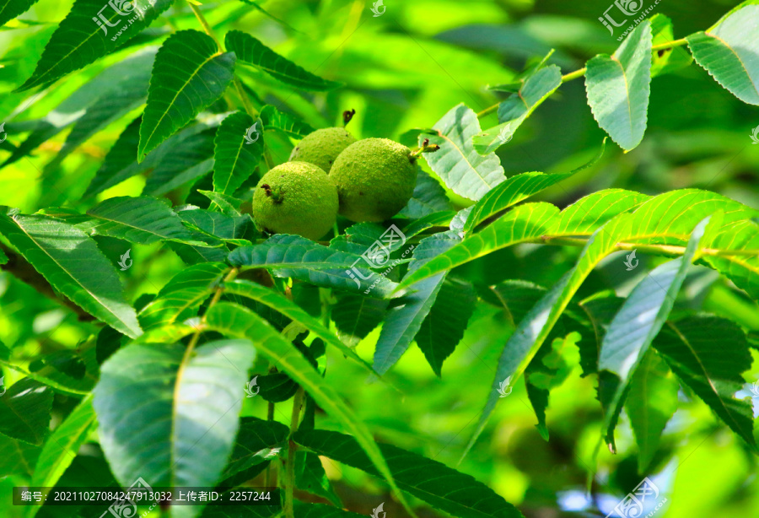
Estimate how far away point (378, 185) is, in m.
2.12
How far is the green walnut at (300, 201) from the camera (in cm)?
210.3
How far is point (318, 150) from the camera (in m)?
2.15
